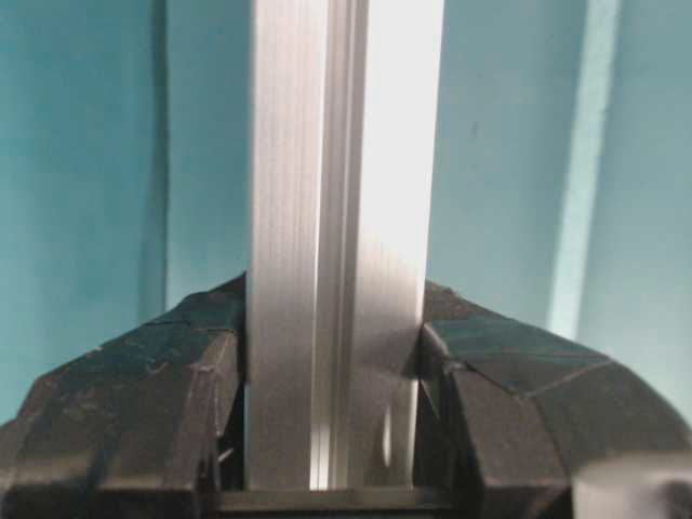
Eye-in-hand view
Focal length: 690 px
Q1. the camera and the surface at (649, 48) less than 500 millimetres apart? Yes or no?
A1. yes

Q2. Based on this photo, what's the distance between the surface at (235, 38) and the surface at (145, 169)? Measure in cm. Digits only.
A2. 7.3

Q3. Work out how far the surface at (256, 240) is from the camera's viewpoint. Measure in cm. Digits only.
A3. 11.3

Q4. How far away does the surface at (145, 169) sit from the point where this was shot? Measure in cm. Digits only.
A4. 32.1

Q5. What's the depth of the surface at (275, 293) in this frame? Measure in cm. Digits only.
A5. 11.5

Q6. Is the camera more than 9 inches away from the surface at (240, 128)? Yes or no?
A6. yes

